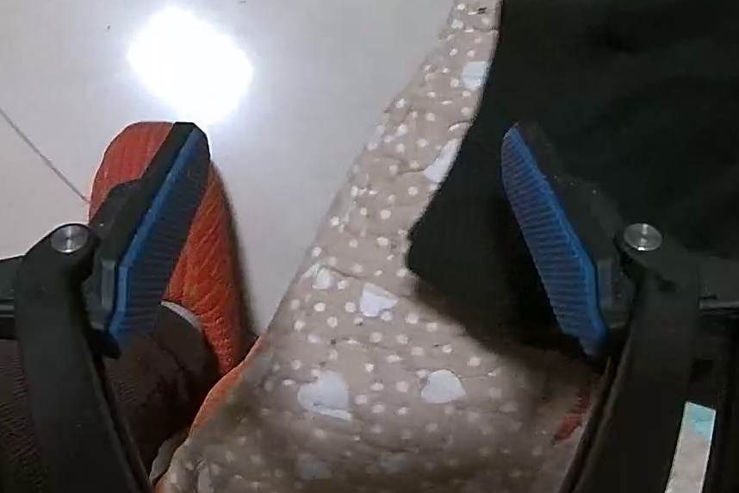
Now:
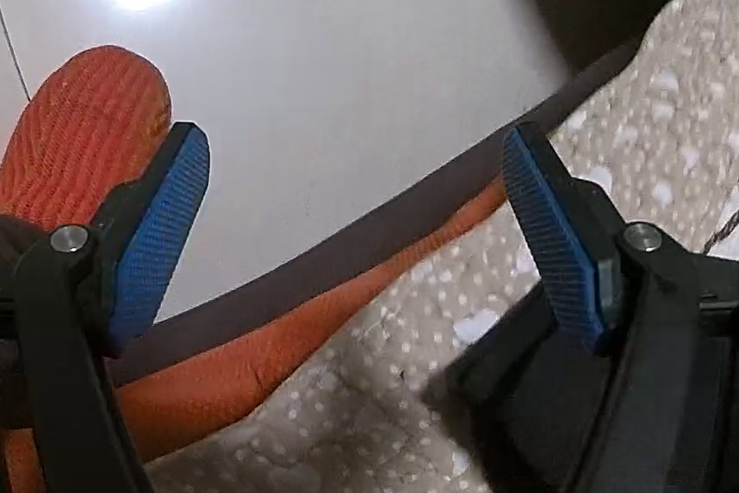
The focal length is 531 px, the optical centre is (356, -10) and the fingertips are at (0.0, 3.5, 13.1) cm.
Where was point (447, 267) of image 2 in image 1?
[399, 122]
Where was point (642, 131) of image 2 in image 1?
out of view
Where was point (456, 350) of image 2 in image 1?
[435, 192]
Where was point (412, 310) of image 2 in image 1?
[379, 176]
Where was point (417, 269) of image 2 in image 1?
[372, 137]
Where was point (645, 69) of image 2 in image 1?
out of view
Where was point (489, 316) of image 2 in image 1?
[456, 142]
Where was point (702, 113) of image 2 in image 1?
out of view
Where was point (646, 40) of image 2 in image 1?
out of view
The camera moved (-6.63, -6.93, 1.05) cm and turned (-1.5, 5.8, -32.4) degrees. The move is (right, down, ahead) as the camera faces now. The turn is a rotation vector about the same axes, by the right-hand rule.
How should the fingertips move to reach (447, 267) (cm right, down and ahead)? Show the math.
Match in image 1: (399, 122)
Lens distortion: too large to triangulate
Depth ≈ 18.6 cm
Right of the camera ≈ 3.6 cm
Down from the camera ≈ 10.9 cm
Offset = (right, down, depth) − fingertips = (3.6, 10.9, 18.6) − (0.0, 3.5, 13.1) = (3.6, 7.4, 5.5) cm
Between the fingers? no
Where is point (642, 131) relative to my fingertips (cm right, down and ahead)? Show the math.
Match in image 1: out of view, so can't triangulate
Depth ≈ 23.7 cm
Right of the camera ≈ 14.6 cm
Down from the camera ≈ 7.2 cm
Offset = (right, down, depth) − fingertips = (14.6, 7.2, 23.7) − (0.0, 3.5, 13.1) = (14.6, 3.7, 10.6) cm
Between the fingers? no
